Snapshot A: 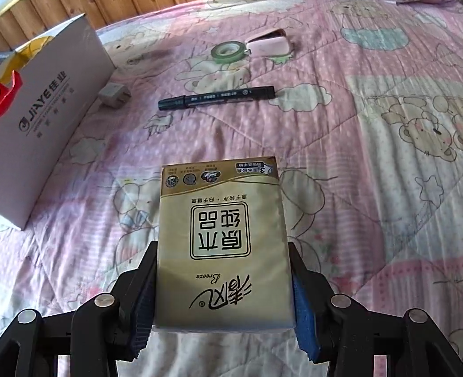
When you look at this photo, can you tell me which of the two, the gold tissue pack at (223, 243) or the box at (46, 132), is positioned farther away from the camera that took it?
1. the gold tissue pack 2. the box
2
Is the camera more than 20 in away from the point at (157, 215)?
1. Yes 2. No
2
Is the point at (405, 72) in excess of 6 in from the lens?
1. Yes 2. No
1
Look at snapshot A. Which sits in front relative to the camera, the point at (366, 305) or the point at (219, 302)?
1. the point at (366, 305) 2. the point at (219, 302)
2
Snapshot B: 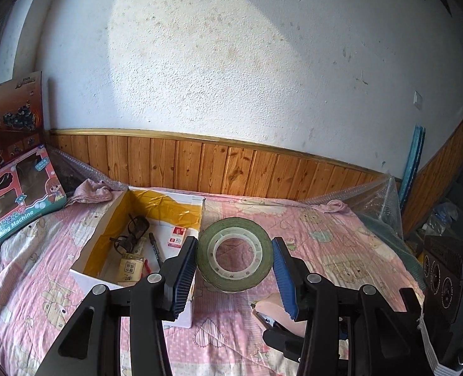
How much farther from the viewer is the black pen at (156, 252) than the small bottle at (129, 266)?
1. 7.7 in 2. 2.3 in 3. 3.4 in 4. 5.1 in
3
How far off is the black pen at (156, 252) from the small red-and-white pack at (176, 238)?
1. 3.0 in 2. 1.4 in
1
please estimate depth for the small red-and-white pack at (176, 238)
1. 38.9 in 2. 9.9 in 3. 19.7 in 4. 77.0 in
3
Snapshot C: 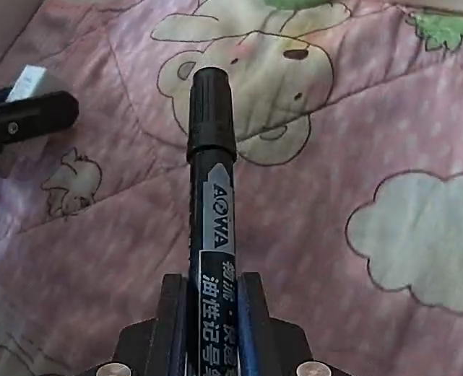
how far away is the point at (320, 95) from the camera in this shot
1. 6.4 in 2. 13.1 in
1
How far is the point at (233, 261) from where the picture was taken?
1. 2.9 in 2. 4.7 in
2
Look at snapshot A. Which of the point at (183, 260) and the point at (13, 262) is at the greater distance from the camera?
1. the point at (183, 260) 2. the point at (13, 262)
2
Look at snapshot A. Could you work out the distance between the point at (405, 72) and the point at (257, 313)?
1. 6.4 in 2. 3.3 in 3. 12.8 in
3
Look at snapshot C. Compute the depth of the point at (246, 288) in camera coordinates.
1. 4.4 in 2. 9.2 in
1
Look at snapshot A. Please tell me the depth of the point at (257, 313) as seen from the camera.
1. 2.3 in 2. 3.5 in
2
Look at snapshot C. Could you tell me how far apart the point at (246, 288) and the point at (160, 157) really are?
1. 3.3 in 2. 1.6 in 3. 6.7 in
1
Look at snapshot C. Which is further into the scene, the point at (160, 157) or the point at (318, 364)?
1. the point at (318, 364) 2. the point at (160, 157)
2
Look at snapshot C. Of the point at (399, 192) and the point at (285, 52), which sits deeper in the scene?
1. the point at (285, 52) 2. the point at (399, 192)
1
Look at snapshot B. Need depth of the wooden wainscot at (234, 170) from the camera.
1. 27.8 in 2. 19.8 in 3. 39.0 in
1
